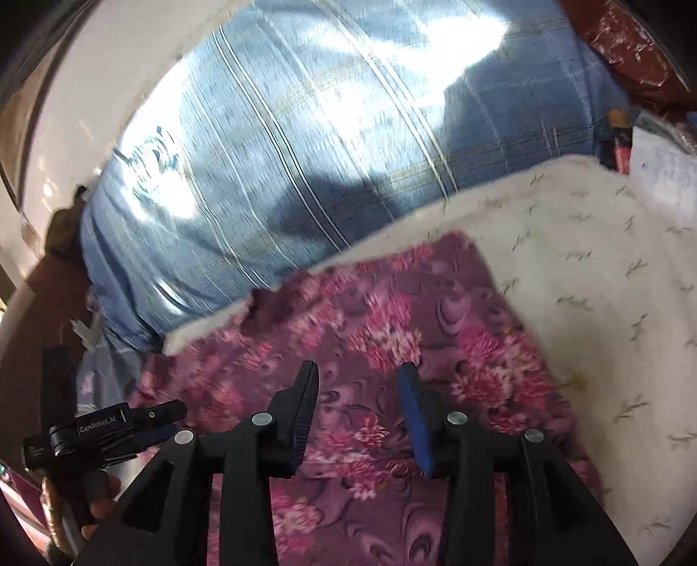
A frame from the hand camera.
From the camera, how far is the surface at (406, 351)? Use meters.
0.156
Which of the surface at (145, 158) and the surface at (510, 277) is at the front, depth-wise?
surface at (510, 277)
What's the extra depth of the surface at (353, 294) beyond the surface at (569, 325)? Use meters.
0.093
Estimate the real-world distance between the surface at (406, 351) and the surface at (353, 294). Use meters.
0.073
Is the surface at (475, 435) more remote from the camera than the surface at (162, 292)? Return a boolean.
False
